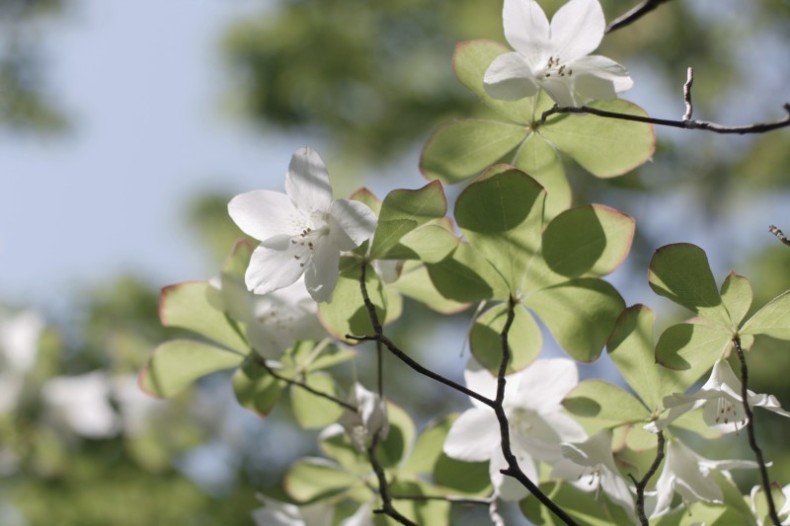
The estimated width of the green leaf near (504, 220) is 0.026 meters.
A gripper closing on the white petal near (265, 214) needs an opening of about 0.016 meters.
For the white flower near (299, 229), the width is 0.042 meters.
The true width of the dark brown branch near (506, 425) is 0.003 meters.
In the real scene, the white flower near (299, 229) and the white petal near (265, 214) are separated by 0.012 meters, point to point.
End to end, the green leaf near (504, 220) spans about 0.039 meters.
